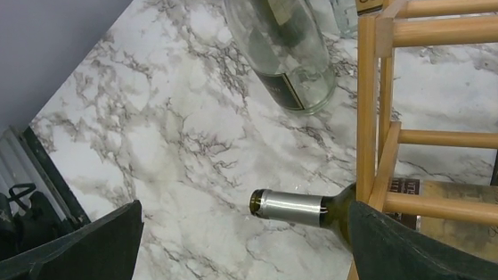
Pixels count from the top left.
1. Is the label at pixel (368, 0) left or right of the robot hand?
right
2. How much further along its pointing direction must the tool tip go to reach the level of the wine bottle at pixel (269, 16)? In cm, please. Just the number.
20.3
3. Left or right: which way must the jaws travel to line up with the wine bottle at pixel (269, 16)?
right
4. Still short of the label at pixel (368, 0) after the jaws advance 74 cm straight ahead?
Nope.
